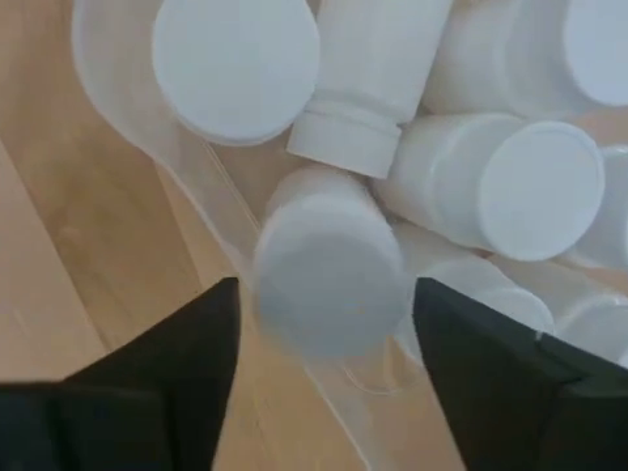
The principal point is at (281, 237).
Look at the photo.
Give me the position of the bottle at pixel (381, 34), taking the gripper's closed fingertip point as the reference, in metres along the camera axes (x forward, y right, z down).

(0.018, 0.020, -0.079)

